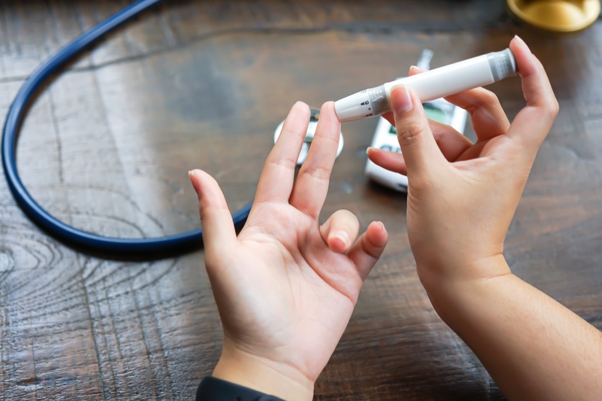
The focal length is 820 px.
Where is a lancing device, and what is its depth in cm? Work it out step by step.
Pixel: (430, 84)
Endpoints: (334, 110), (515, 61)
Apparent size = sqrt((515 - 334)**2 + (110 - 61)**2) = 188 px
Physical size ~ 10.2 cm
Depth = focal length * physical size / apparent size = 820 * 10.2 / 188 = 44.5 cm
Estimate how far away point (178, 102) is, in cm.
57.0
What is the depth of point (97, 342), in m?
0.469
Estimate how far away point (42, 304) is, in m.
0.480
